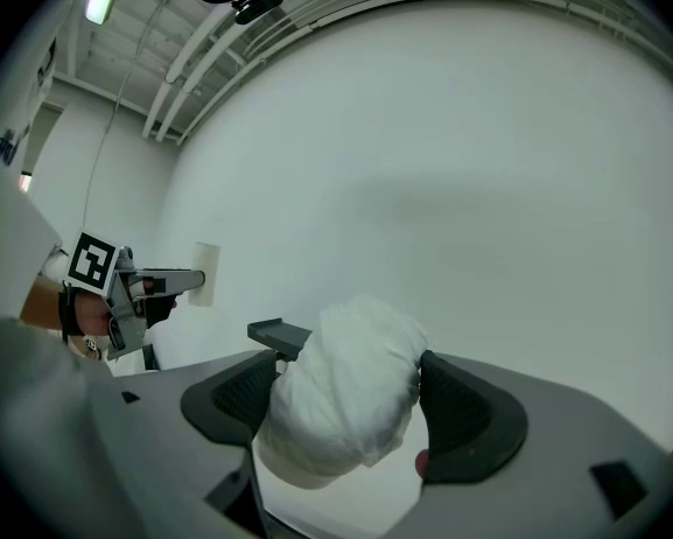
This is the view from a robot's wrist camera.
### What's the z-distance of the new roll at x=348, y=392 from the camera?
6.5 cm

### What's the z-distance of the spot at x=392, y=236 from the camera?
26.8 cm

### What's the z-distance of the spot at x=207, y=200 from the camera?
63.4 cm

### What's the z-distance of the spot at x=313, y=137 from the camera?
36.9 cm

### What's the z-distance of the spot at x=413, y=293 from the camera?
24.9 cm

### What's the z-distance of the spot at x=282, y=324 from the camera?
35.0 cm

